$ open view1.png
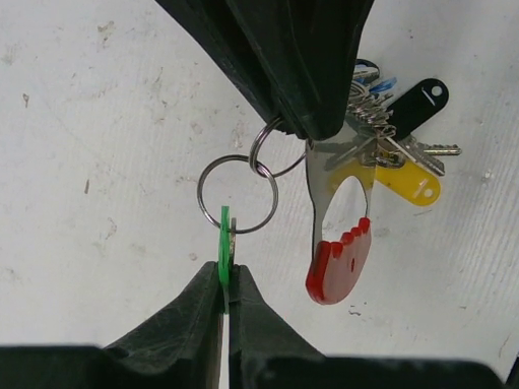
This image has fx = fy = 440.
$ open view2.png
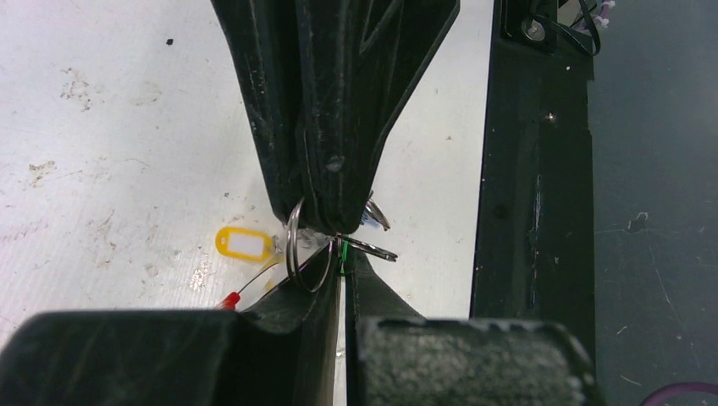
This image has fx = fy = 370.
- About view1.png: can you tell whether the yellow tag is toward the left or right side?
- Right
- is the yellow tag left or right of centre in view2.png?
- Left
